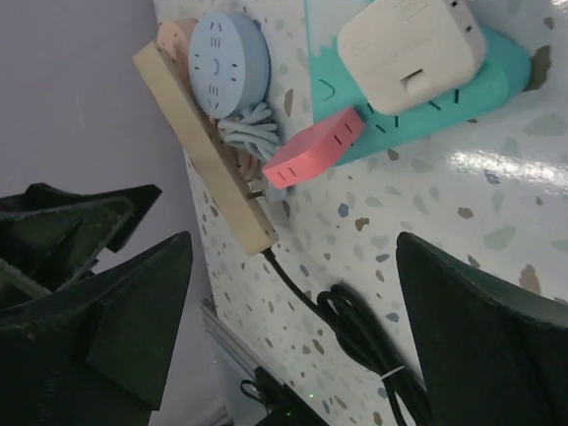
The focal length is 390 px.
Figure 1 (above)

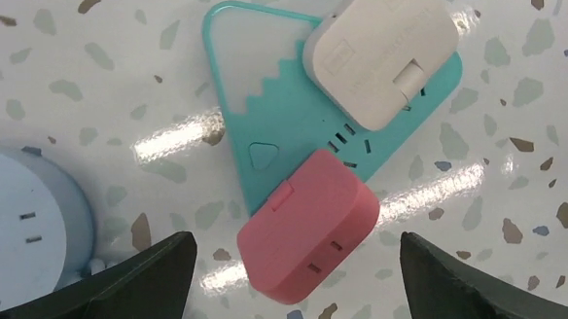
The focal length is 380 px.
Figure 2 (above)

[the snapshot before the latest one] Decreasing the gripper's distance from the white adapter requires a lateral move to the right.
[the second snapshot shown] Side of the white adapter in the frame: right.
